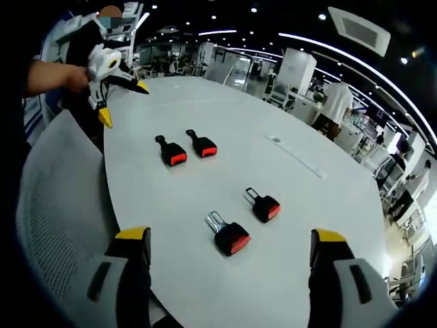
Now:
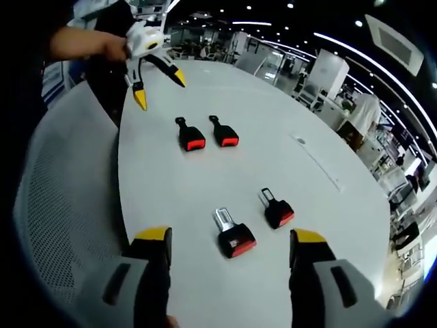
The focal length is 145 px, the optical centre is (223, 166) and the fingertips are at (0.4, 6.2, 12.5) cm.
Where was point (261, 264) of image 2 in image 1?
[260, 256]
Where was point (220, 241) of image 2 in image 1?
[217, 241]
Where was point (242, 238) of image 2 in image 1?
[236, 235]
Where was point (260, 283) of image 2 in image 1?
[263, 275]
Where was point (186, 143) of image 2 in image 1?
[168, 158]
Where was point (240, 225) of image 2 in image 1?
[232, 224]
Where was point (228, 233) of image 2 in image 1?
[222, 233]
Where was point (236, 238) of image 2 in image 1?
[230, 236]
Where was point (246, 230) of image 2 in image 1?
[238, 228]
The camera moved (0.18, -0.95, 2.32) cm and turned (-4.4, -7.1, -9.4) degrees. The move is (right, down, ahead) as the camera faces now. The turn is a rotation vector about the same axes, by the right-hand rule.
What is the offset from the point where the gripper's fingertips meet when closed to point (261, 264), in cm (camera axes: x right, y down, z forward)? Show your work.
Same point in image 1: (260, 256)
Lens distortion: too large to triangulate
Estimated depth ≈ 19.7 cm
Right of the camera ≈ 6.4 cm
Down from the camera ≈ 16.4 cm
Offset = (right, down, depth) − fingertips = (6.4, 16.4, 19.7) − (0.4, 6.2, 12.5) = (6.0, 10.2, 7.2) cm
Would closing now pinch that exact spot? no
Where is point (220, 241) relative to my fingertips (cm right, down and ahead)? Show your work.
Same point in image 1: (217, 241)
Lens distortion: small
Corrected for the turn = (217, 241) rotated by (4.4, 7.1, 9.4) degrees = (224, 227)
Parallax in y = 227 − 241 = -14 px
Pixels from centre = 227 − 166 = 61 px
Depth = (focal length × move down − pixels from centre × move ahead) / parallax = (145 × (-0.95) − 61 × 2.32) / (-14) = (-137.75 − 141.52) / (-14) = -279.27 / (-14) = 19.9 cm
Right of the camera ≈ -0.4 cm
Down from the camera ≈ 11.3 cm
Offset = (right, down, depth) − fingertips = (-0.4, 11.3, 19.9) − (0.4, 6.2, 12.5) = (-0.8, 5.1, 7.4) cm
Would closing now pinch that exact spot? no
